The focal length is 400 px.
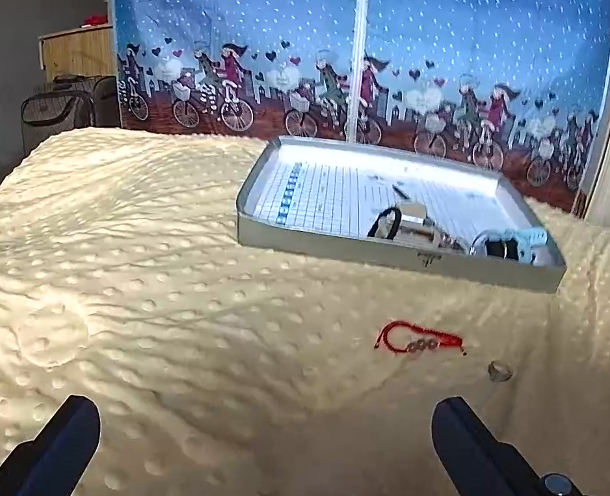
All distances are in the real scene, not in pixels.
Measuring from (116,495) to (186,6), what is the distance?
1200 millimetres

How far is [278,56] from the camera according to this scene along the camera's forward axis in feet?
3.32

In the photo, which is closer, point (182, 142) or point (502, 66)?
point (182, 142)

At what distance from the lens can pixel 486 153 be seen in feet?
3.44

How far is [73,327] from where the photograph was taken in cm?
24.0

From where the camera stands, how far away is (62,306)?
9.71 inches

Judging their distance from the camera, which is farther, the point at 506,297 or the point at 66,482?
the point at 506,297

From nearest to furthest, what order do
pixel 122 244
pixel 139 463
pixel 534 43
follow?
pixel 139 463, pixel 122 244, pixel 534 43

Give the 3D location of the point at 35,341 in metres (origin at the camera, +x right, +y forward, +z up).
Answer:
(-0.183, 0.223, -0.061)

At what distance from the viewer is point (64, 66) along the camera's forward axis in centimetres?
130.8

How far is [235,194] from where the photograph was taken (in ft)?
1.49

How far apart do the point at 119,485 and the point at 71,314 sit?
0.474 ft

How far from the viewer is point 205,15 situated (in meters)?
0.98

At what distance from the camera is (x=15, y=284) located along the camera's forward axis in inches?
9.66

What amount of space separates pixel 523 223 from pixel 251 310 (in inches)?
15.21

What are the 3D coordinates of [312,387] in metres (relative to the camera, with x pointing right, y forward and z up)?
(0.006, 0.247, -0.089)

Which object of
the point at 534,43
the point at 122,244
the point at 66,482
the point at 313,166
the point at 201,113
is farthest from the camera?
the point at 201,113

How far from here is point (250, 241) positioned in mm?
377

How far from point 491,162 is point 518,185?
0.13m

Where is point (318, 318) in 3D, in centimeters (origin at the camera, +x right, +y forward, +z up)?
(1.0, 30.0, -5.3)

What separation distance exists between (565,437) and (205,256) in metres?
0.32

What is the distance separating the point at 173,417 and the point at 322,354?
116 mm

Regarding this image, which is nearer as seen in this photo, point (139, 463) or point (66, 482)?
point (66, 482)
